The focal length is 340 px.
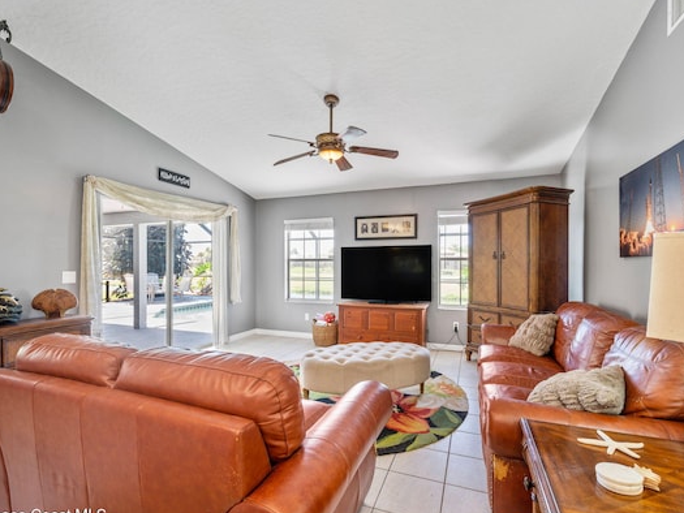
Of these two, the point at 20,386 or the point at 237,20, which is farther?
the point at 237,20

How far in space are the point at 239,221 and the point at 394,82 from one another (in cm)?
387

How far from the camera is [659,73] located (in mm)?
2105

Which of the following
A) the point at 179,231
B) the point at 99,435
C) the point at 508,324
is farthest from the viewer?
the point at 179,231

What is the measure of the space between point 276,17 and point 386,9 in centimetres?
80

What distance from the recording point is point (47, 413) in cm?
124

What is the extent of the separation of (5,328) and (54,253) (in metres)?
1.04

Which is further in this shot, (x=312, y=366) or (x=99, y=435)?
(x=312, y=366)

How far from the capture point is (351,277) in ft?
18.6

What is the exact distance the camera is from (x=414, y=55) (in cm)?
274

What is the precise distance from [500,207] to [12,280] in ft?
16.9

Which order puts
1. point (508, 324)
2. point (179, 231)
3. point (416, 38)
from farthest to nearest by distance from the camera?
point (179, 231), point (508, 324), point (416, 38)

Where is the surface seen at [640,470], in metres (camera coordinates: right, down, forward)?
(0.88, 0.63, 0.98)

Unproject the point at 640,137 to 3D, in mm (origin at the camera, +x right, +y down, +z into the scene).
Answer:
(2097, -833, 2394)

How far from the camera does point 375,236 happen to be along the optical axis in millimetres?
5684

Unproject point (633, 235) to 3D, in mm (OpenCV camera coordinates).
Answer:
(2079, -149, 2413)

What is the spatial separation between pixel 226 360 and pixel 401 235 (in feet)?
15.2

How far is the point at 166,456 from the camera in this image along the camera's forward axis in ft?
3.28

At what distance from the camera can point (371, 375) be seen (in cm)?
291

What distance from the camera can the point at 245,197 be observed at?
6308mm

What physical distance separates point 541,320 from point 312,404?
2384 millimetres

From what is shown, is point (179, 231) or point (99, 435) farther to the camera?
point (179, 231)

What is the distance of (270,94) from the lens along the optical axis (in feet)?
11.4
